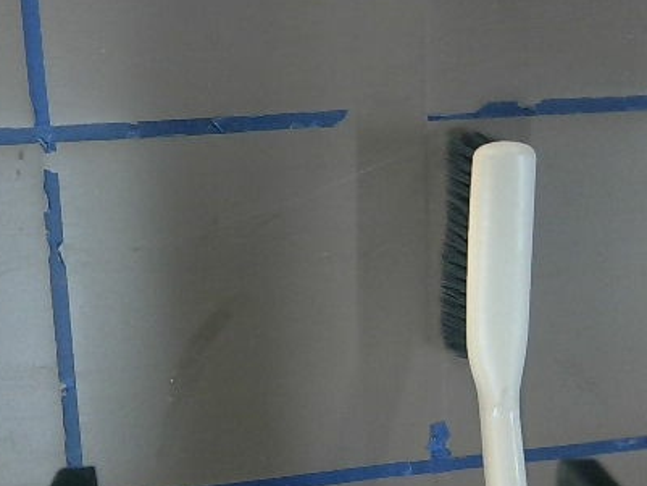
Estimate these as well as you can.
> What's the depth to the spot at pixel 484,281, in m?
Maybe 0.450 metres.
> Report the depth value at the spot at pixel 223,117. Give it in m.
Somewhere near 0.454 metres.
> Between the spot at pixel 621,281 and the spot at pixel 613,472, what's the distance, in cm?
Around 13.9 centimetres, point to point.
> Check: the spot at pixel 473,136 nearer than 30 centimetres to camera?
no
